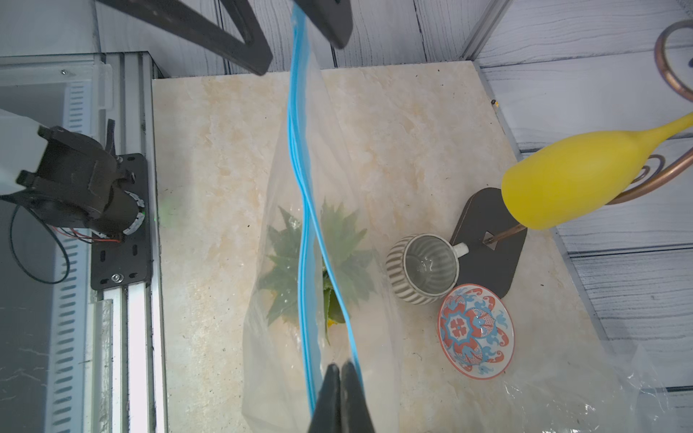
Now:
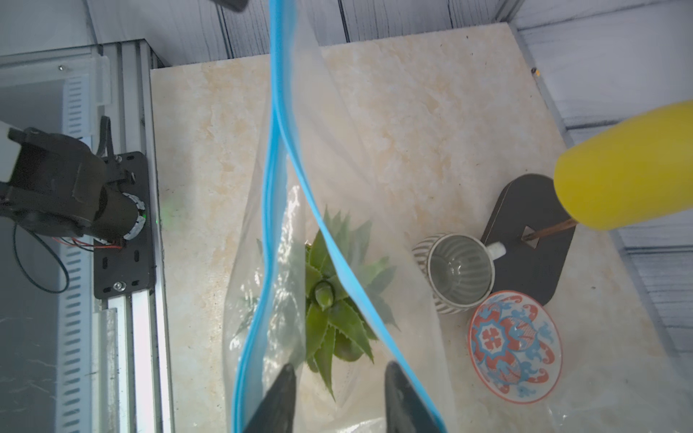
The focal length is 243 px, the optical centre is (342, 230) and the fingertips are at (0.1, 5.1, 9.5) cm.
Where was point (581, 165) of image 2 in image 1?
[519, 178]
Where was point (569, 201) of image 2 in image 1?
[511, 206]
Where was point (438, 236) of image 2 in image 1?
[412, 236]
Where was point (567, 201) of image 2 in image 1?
[510, 206]
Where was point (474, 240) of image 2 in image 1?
[442, 240]
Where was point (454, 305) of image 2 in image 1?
[426, 294]
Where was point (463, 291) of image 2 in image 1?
[434, 286]
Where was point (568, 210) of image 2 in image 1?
[511, 213]
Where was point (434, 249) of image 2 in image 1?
[408, 247]
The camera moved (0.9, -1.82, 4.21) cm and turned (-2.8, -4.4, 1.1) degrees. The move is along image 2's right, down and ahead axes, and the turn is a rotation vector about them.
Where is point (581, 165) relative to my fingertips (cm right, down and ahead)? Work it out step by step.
Same point in image 1: (519, 178)
Lens distortion: small
Corrected for the turn = (519, 178) rotated by (2.8, 4.4, -1.1) degrees = (551, 158)
Shift in x = 551 - 581 = -30 px
Pixels from centre = 551 - 342 = 209 px
Depth = (focal length * move right - pixels from centre * move ahead) / shift = (243 * 0.9 - 209 * 4.21) / (-30) = (218.7 - 879.89) / (-30) = -661.19 / (-30) = 22.0 cm
Right of the camera ≈ 21.8 cm
Down from the camera ≈ -5.5 cm
From the fingertips = (right, down, depth) - fingertips = (21.8, -5.5, 22.0) - (0.1, 5.1, 9.5) = (21.7, -10.6, 12.5) cm
Between the fingers? no
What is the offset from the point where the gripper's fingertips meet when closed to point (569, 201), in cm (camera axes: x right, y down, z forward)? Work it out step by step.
Same point in image 1: (511, 206)
Lens distortion: small
Corrected for the turn = (511, 206) rotated by (2.8, 4.4, -1.1) degrees = (541, 188)
Shift in x = 541 - 569 = -28 px
Pixels from centre = 541 - 342 = 199 px
Depth = (focal length * move right - pixels from centre * move ahead) / shift = (243 * 0.9 - 199 * 4.21) / (-28) = (218.7 - 837.79) / (-28) = -619.09 / (-28) = 22.1 cm
Right of the camera = (x - centre x) * depth / focal length = (569 - 342) * 22.1 / 243 = 20.6 cm
Down from the camera = (y - centre y) * depth / focal length = (201 - 230) * 22.1 / 243 = -2.6 cm
From the fingertips = (right, down, depth) - fingertips = (20.6, -2.6, 22.1) - (0.1, 5.1, 9.5) = (20.5, -7.7, 12.6) cm
Between the fingers? no
